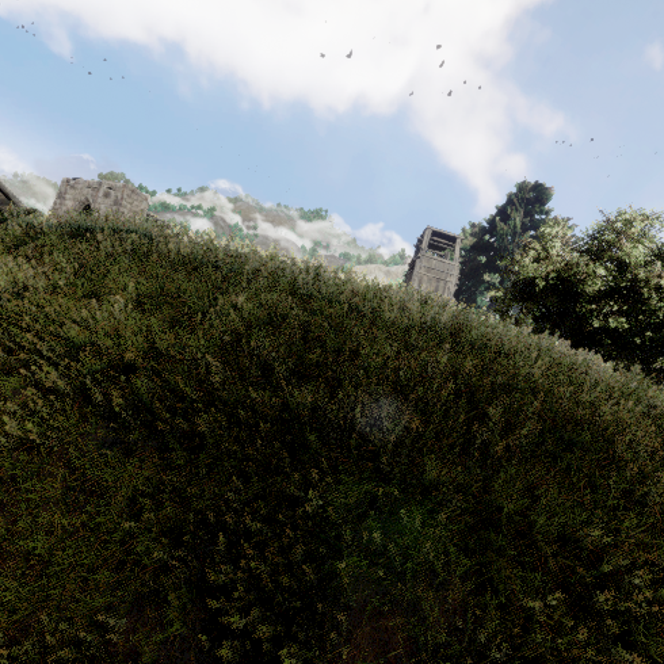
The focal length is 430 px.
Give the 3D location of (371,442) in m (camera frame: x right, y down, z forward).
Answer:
(0.17, 0.46, 1.78)

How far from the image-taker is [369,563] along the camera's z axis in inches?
64.3

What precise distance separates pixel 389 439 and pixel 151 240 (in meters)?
2.89

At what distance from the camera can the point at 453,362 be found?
231 centimetres

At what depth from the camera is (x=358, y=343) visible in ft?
8.71

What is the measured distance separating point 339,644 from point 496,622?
540 mm

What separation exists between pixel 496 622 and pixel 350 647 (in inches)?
19.8

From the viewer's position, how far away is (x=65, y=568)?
1.79m

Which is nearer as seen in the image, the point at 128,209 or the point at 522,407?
the point at 522,407

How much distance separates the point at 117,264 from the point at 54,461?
5.15 feet

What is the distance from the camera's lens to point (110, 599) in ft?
5.58

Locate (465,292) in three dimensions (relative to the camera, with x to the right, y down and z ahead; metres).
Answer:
(13.51, -3.98, 42.43)

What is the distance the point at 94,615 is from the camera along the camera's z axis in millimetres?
1664

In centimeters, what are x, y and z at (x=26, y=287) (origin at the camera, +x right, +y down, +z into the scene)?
(-183, -26, 281)

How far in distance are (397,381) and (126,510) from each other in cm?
131

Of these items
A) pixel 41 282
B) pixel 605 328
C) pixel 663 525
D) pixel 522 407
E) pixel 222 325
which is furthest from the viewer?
pixel 605 328

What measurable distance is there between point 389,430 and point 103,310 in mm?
1777

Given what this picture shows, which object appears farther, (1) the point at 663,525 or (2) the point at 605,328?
(2) the point at 605,328

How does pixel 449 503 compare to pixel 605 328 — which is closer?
pixel 449 503

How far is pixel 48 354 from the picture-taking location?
240 cm

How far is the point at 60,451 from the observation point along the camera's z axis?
2.16 meters

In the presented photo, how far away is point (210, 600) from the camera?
1497 mm

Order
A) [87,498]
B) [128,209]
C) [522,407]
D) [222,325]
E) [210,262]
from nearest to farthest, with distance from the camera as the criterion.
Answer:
[87,498] < [522,407] < [222,325] < [210,262] < [128,209]
